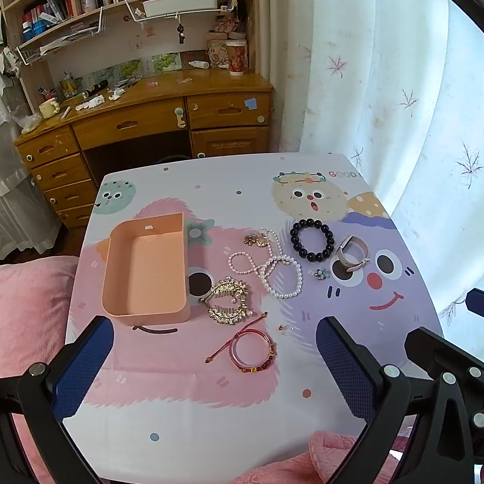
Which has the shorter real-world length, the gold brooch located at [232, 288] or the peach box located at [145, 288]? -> gold brooch
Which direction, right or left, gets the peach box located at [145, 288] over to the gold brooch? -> right
